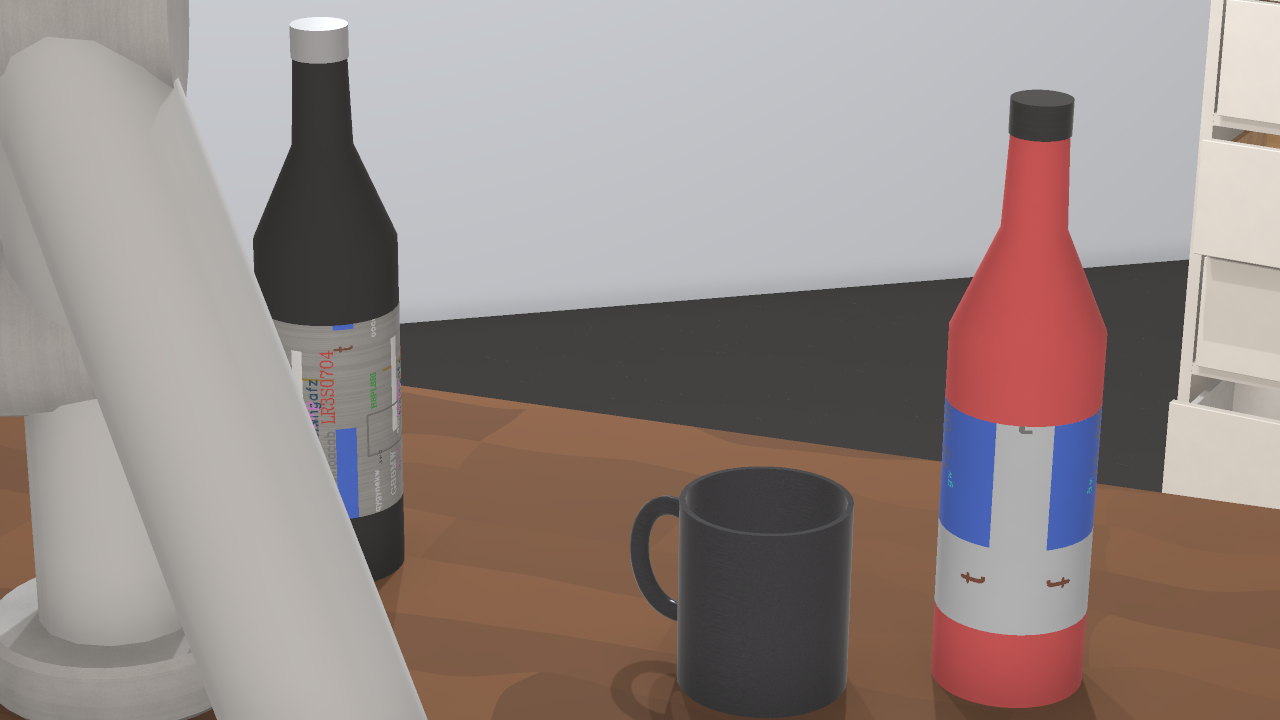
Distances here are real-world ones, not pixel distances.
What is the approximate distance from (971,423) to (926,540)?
0.24m

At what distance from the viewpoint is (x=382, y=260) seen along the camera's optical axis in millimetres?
1441

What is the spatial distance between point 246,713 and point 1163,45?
148.05 inches

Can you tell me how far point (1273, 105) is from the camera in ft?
10.55

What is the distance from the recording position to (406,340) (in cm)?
437.4

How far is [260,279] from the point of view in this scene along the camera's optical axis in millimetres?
1446

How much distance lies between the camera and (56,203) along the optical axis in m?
1.12

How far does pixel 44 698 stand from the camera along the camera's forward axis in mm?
1330

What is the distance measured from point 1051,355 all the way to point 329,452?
0.40 m

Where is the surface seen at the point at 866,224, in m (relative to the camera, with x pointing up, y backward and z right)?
(0.225, -4.604, 0.377)

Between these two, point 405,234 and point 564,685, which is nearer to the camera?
point 564,685

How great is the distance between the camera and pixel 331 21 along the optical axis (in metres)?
1.42

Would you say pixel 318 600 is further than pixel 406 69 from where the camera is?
No

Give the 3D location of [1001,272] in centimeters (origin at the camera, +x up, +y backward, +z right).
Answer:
(4.1, -131.1, 17.1)

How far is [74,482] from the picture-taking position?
4.317ft

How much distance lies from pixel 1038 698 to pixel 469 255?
10.247ft

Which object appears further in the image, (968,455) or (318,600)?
(968,455)
